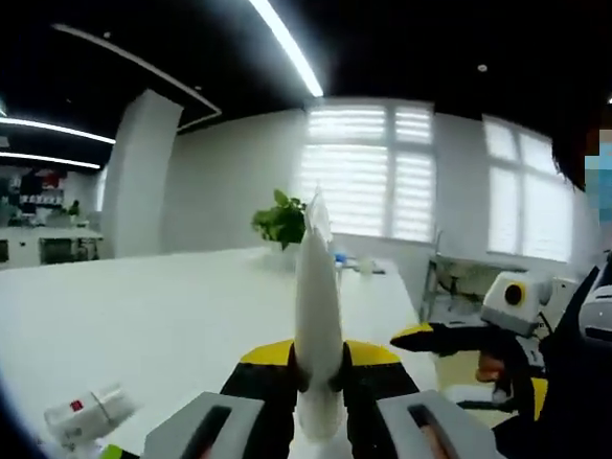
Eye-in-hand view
* **the spot at pixel [138, 281] distance from viewpoint:** 0.5 m
* **deeper of the spot at pixel [330, 140] and the spot at pixel [391, 365]:** the spot at pixel [330, 140]
* **the spot at pixel [282, 145] distance from lens:** 2.7 m
* **viewer distance to the spot at pixel [273, 55]:** 1.9 m
